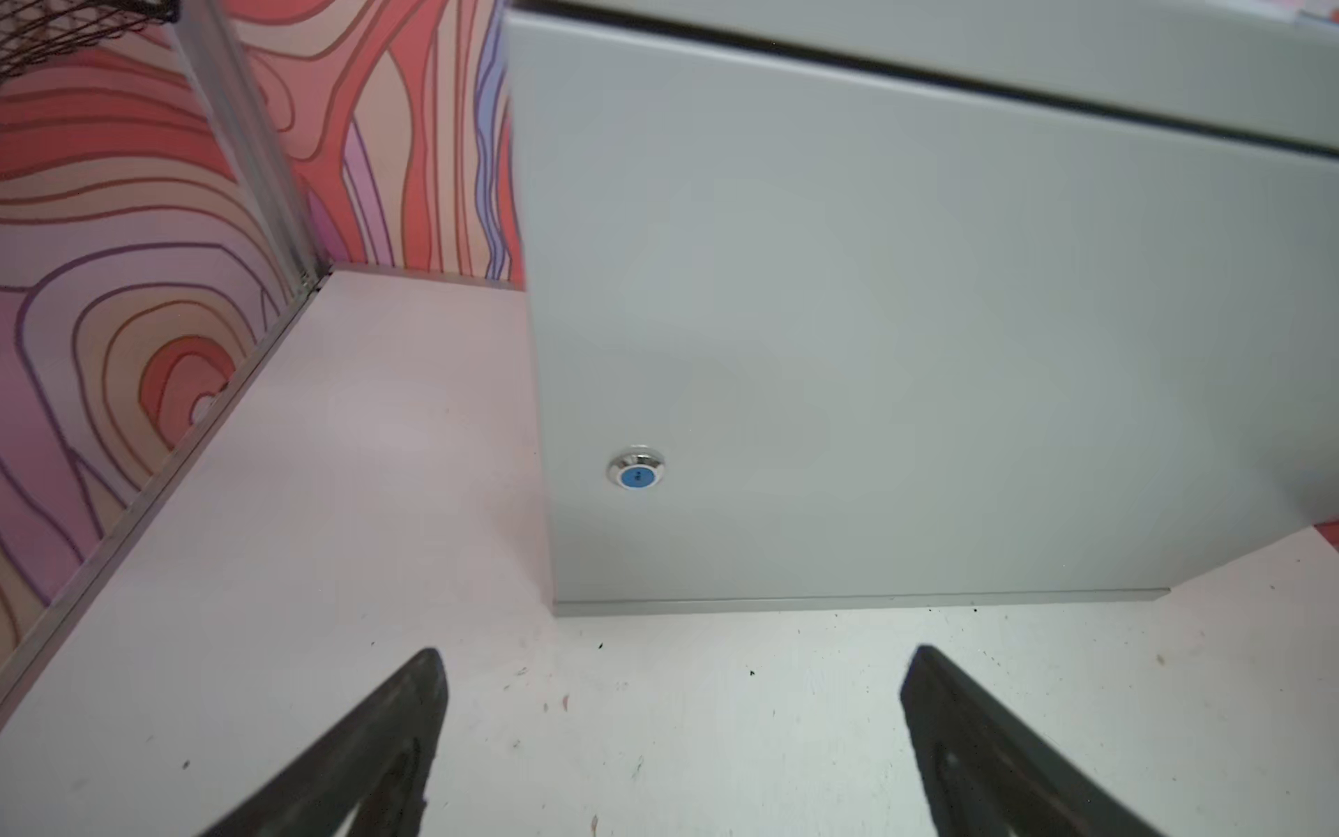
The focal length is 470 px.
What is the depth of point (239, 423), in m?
0.396
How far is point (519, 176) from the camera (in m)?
0.120
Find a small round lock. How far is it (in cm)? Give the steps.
Position in the image: (639, 466)
Endpoints: (608, 468), (664, 468)
Size in the image = 664 - 608 = 56 px
Physical size ≈ 2.5 cm
Depth = focal length * physical size / size in the image = 470 * 2.5 / 56 = 21.0 cm
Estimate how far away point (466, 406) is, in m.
0.445
